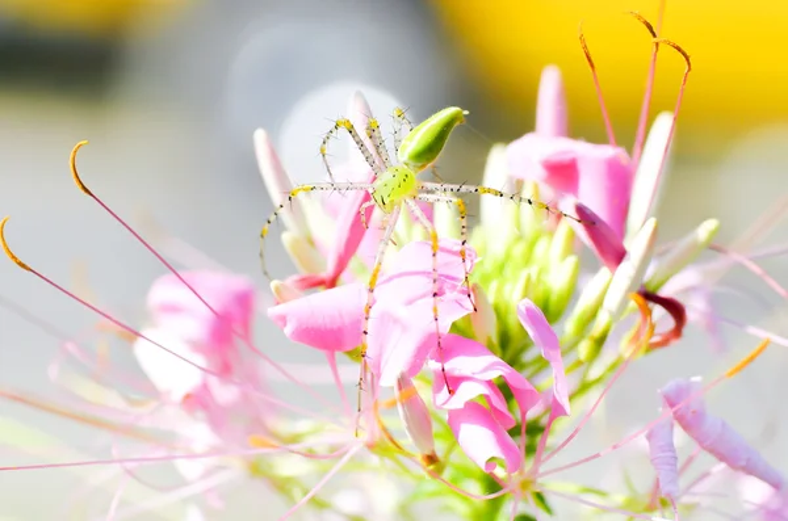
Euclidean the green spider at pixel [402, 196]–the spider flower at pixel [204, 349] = 0.039 m
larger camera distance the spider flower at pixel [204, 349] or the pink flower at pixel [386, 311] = The spider flower
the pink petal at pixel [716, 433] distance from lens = 0.220 m
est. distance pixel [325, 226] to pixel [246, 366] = 0.026 m
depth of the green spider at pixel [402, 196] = 0.245 m
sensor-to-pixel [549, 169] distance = 0.239 m
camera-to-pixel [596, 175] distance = 0.235 m
